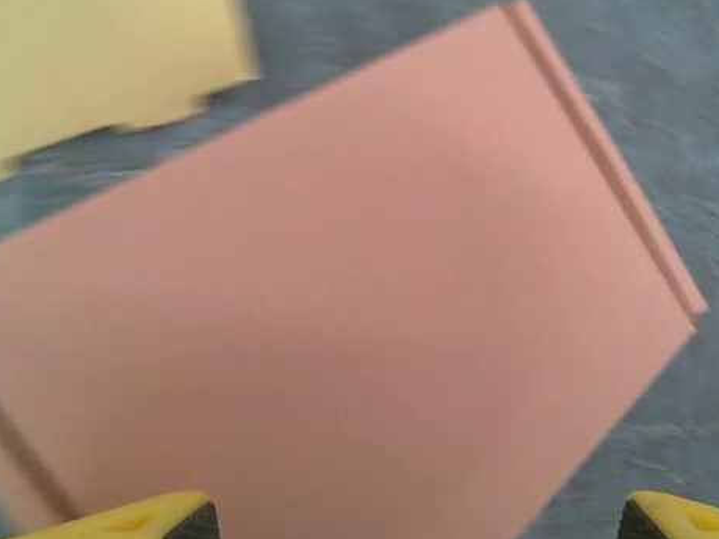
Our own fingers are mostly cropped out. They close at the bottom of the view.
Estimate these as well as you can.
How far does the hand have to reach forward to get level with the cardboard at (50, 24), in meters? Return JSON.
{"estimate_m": 0.07}
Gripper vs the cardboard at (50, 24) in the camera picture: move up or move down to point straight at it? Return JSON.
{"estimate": "up"}
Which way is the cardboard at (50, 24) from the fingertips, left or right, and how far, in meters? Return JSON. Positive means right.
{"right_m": -0.08}
